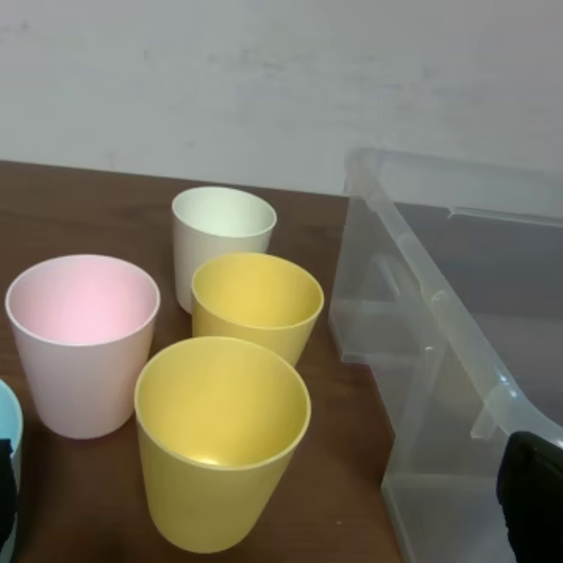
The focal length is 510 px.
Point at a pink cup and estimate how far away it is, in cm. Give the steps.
Pixel: (82, 302)
Edge pixels: (69, 257), (120, 426)
Size in the image = sqrt((120 - 69)^2 + (426 - 257)^2) = 177 px
Physical size: about 9.8 cm
Distance = focal length * physical size / size in the image = 510 * 9.8 / 177 = 28.2 cm
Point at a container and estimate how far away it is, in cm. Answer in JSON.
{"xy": [537, 299], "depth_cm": 44.8}
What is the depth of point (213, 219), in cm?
38.9
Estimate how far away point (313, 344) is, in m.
0.384
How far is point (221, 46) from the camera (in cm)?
52.3
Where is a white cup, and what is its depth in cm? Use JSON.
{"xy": [224, 218], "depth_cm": 39.0}
